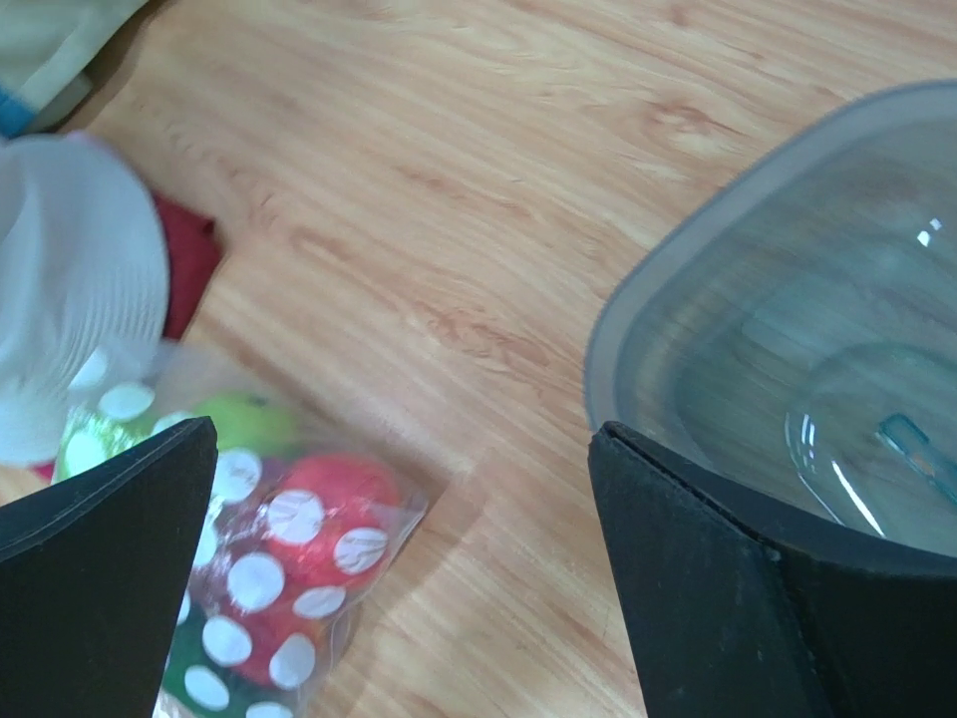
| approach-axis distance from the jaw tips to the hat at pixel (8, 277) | 8.7 in |
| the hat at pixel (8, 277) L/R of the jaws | left |
